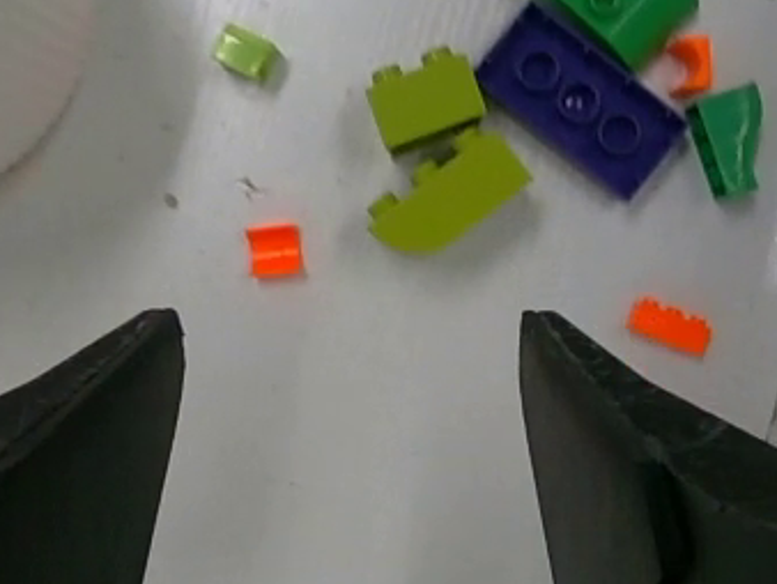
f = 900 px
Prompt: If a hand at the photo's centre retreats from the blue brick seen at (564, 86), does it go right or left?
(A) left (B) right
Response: (A) left

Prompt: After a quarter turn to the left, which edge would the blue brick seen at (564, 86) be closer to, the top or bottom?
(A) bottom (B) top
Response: (B) top

